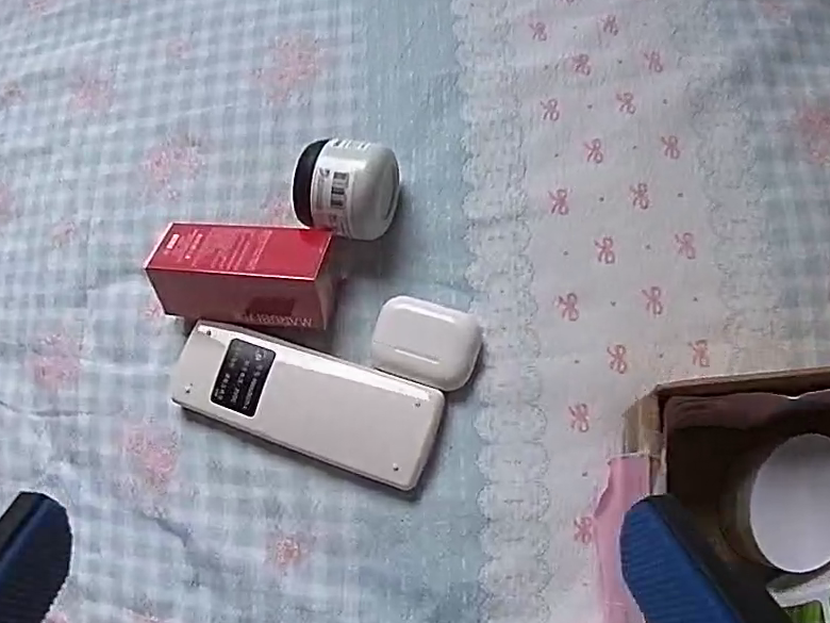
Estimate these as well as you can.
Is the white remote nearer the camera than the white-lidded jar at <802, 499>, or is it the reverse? The white-lidded jar.
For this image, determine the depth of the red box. ~35.4 cm.
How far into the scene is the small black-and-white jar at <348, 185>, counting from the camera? ~34.4 cm.
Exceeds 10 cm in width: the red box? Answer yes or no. No.
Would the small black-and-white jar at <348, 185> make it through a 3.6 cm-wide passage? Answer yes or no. No.
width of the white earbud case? ~6.0 cm.
